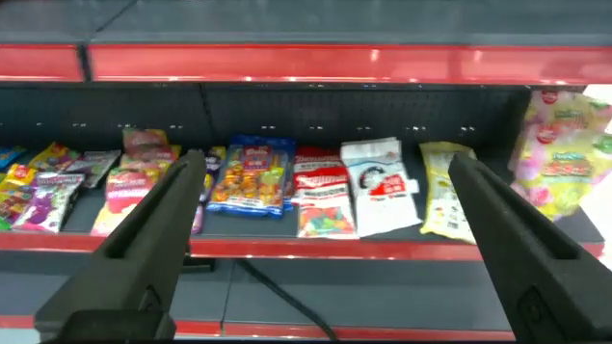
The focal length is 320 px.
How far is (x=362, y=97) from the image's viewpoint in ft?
2.408

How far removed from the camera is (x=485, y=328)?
2.914ft

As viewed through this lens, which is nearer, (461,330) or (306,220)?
(306,220)

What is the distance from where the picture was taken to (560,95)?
0.685 m

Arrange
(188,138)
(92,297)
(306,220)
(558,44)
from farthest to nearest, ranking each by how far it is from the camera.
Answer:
1. (188,138)
2. (306,220)
3. (558,44)
4. (92,297)

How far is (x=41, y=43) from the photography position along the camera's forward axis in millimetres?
361

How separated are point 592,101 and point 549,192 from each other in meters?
0.233

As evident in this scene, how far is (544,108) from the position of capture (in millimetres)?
691

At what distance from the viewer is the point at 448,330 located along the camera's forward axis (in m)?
0.886

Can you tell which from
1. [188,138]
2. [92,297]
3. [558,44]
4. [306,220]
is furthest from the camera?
[188,138]

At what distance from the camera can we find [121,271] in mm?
73

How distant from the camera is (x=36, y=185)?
2.399 ft

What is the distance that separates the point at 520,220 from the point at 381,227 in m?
0.574

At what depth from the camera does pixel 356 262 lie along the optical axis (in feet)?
3.310

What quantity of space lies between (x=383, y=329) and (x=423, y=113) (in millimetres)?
606

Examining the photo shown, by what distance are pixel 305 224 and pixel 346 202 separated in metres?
0.098

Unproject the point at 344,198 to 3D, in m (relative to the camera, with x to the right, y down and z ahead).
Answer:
(0.081, 0.056, 0.670)

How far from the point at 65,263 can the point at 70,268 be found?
35mm

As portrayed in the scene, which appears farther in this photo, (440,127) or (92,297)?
(440,127)

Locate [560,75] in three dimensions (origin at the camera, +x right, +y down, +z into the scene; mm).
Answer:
(283, -107, 352)

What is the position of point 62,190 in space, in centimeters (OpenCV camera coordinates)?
(-54.8, 4.1, 70.3)

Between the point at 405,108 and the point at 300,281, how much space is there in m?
0.594
